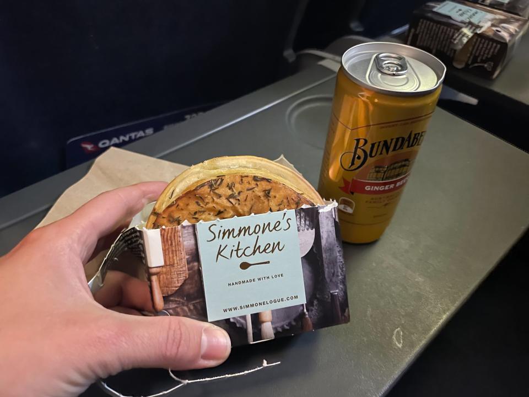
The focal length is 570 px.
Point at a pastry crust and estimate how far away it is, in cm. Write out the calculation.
Position in the image: (227, 194)
Edge pixels: (156, 202), (306, 181)
Apparent size = sqrt((306 - 156)**2 + (202 - 181)**2) = 151 px
Real size ~ 7.4 cm
Depth = focal length * real size / apparent size = 570 * 7.4 / 151 = 27.9 cm
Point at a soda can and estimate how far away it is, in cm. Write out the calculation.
Position in the image: (377, 132)
Edge pixels: (349, 241), (399, 44)
Apparent size = sqrt((399 - 349)**2 + (241 - 44)**2) = 203 px
Real size ~ 10.2 cm
Depth = focal length * real size / apparent size = 570 * 10.2 / 203 = 28.6 cm
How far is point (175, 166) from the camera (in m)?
0.386
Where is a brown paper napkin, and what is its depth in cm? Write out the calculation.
Position in the image: (108, 180)
Edge pixels: (37, 226), (151, 157)
Apparent size = sqrt((151 - 37)**2 + (226 - 157)**2) = 133 px
Real size ~ 8.9 cm
Depth = focal length * real size / apparent size = 570 * 8.9 / 133 = 38.1 cm
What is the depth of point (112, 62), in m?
0.436
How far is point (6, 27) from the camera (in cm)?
37.5
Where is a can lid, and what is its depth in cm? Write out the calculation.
Position in the image: (393, 69)
Edge pixels: (341, 60), (444, 76)
Apparent size = sqrt((444 - 341)**2 + (76 - 60)**2) = 104 px
Real size ~ 5.1 cm
Depth = focal length * real size / apparent size = 570 * 5.1 / 104 = 28.0 cm
